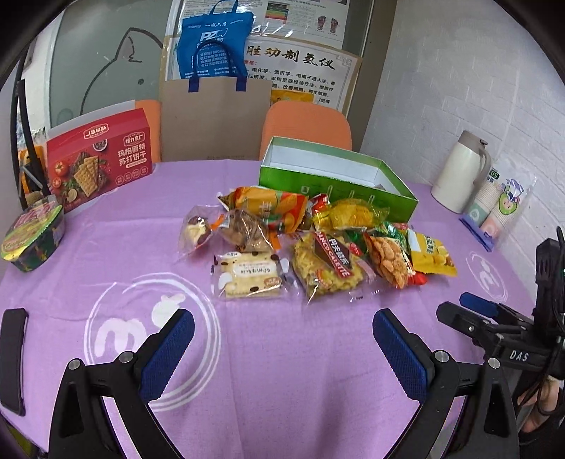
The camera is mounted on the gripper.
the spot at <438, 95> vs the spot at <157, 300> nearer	spot at <157, 300>
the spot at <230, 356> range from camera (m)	0.170
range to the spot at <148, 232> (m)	0.262
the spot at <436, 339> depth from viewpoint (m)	0.204
